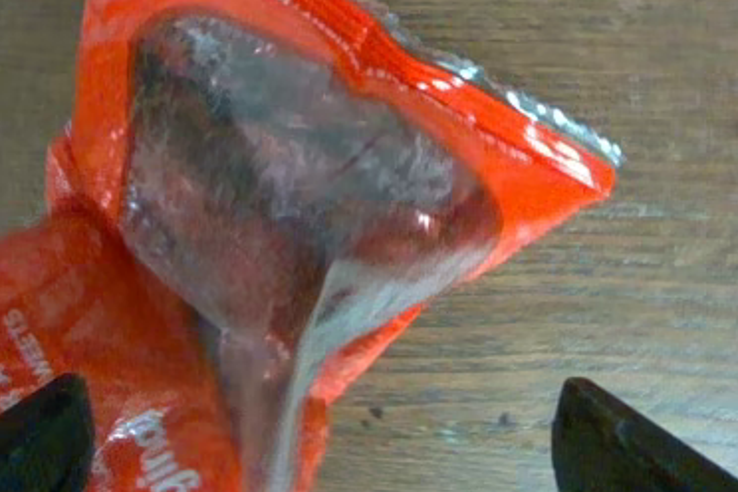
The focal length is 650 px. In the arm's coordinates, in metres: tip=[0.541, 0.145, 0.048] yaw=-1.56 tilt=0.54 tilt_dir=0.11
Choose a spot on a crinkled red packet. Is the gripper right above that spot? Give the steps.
Crinkled red packet: pixel (44, 306)
Going straight down, the gripper lands at: (327, 374)
Gap right in the picture: about -0.046 m
Gap up in the picture: about 0.013 m
Picture right, in the arm's axes = (cos(yaw), sin(yaw)) = (cos(-1.56), sin(-1.56)) = (0.011, -1.000)
Picture up, in the arm's axes = (-sin(yaw), cos(yaw)) = (1.000, 0.011)
Move = gap right * picture right + gap up * picture up = -0.046 * (0.011, -1.000) + 0.013 * (1.000, 0.011) = (0.012, 0.046) m
Target = tip + move = (0.541, 0.145) + (0.012, 0.046) = (0.553, 0.191) m
Distance to move = sqrt(0.012^2 + 0.046^2) = 0.048 m
Lined up (within 0.02 m)? 0.048 >= 0.02, so no
